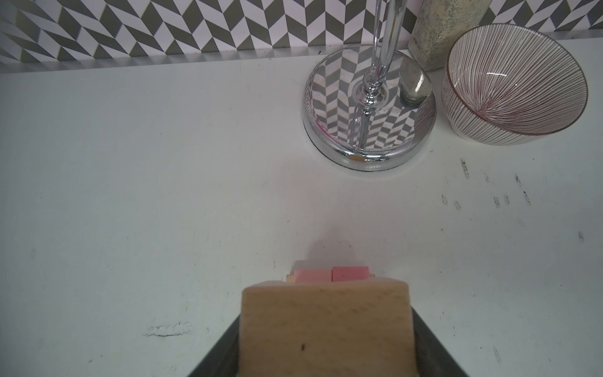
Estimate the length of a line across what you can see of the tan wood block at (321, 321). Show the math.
True size ~ 5.9 cm
Endpoints: (239, 321), (413, 321)
Size in the image = 413 - 239 = 174 px
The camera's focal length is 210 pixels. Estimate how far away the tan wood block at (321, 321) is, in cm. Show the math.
Depth = focal length * true size / size in the image = 210 * 5.9 / 174 = 7.1 cm
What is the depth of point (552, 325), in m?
0.173
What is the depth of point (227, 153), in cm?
23.4
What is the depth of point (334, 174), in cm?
22.2
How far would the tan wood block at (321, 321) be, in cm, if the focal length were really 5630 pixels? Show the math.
Depth = focal length * true size / size in the image = 5630 * 5.9 / 174 = 190.9 cm
